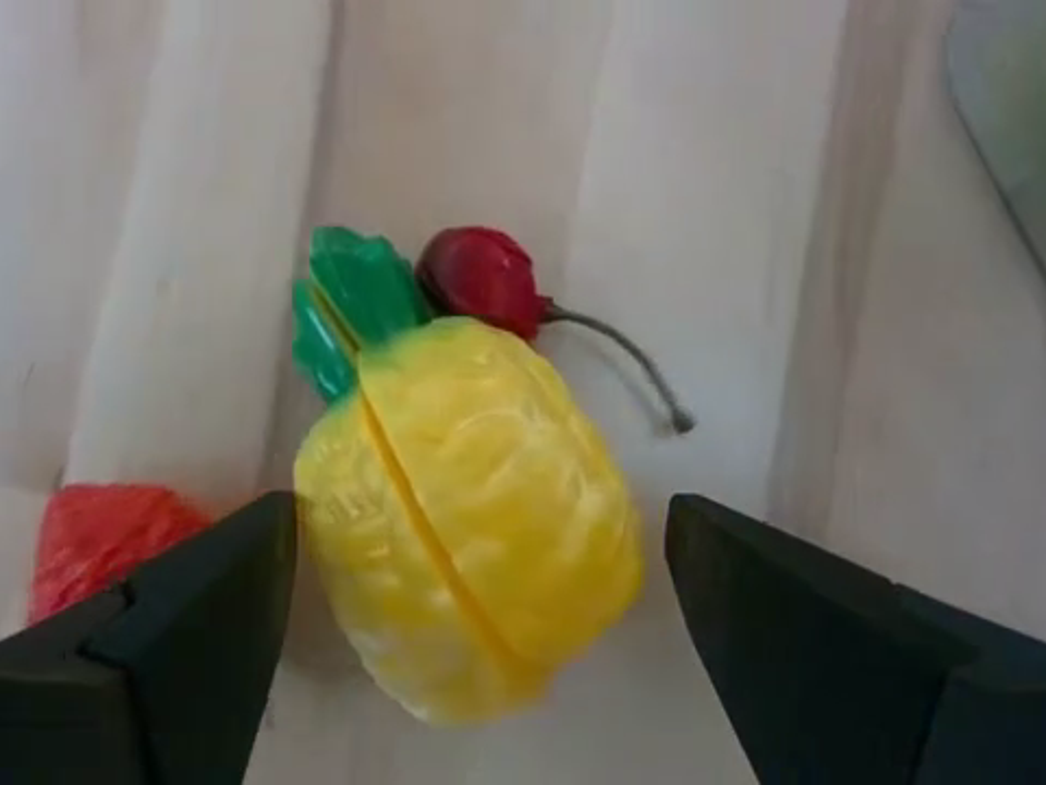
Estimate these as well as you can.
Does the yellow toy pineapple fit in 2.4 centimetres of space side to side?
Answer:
no
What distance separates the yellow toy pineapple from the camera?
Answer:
9.1 centimetres
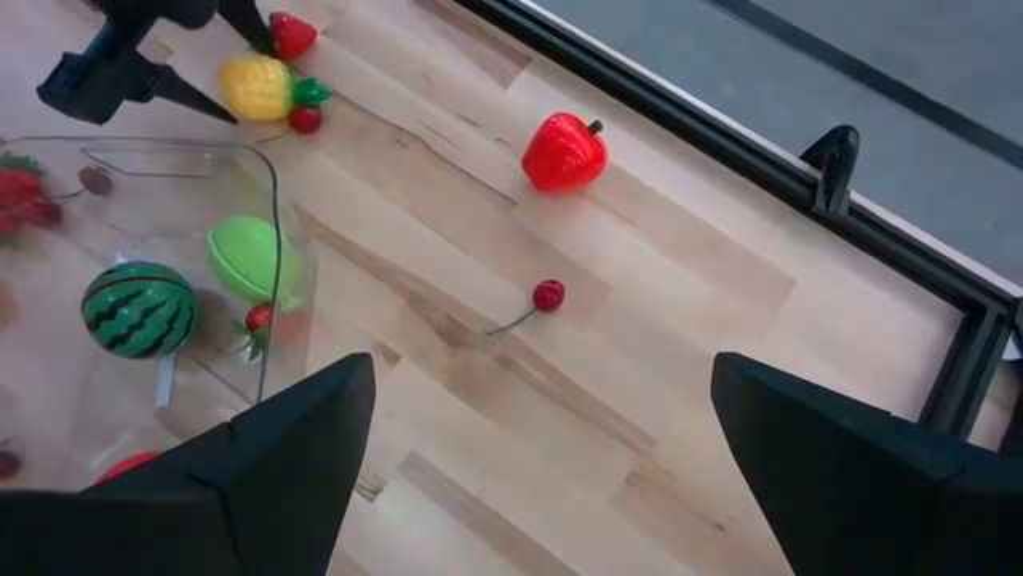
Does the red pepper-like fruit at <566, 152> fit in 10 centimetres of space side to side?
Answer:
yes
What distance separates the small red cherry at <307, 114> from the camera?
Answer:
40.8 centimetres
